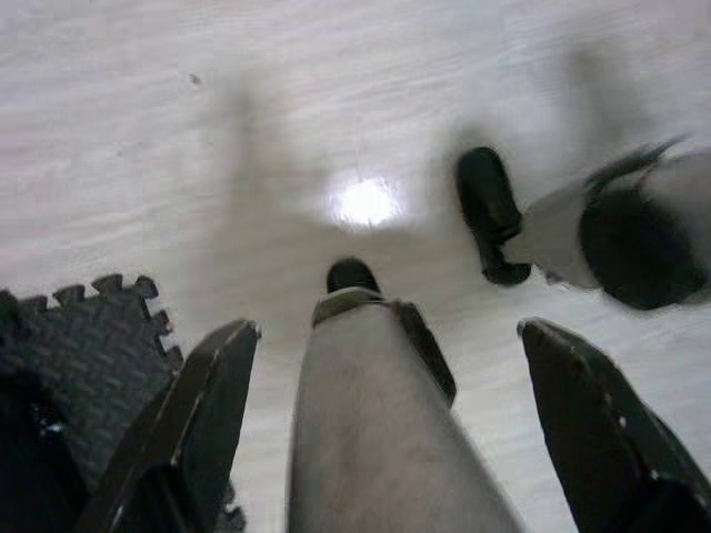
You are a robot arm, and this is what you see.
the surface at <246, 247> camera distance (centimetres)	60
the surface at <623, 460> camera distance (centimetres)	7
the surface at <139, 214> camera distance (centimetres)	58
the surface at <344, 116> camera distance (centimetres)	58
